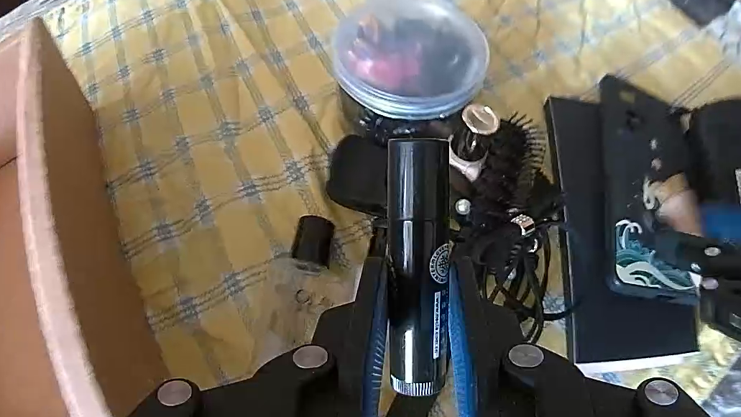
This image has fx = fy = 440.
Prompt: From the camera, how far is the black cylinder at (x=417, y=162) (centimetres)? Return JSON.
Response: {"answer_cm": 11.1}

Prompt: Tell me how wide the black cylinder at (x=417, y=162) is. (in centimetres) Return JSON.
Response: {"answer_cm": 1.5}

